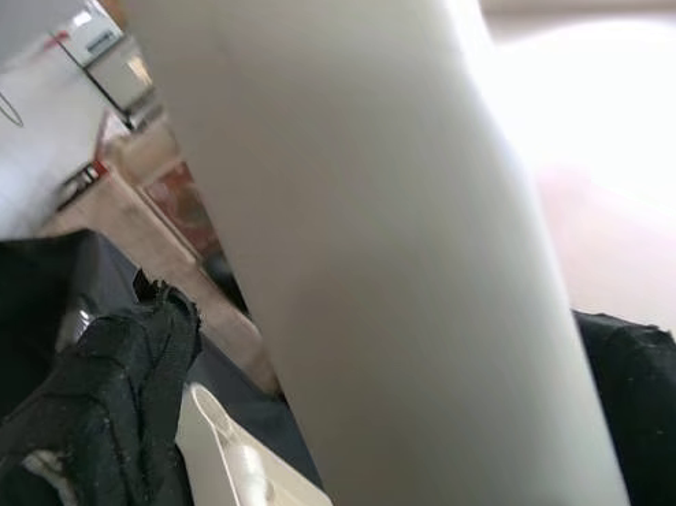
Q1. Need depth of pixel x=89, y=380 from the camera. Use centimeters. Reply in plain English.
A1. 6.8 cm, roughly.

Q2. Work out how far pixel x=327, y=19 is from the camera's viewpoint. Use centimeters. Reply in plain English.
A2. 6.5 cm from the camera.

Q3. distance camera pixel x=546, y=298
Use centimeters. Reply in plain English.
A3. Somewhere near 6.7 cm.

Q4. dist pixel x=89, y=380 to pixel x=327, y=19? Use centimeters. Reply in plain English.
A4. Roughly 5.2 cm in a straight line.

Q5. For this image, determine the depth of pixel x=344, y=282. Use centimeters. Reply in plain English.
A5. Depth: 6.8 cm.

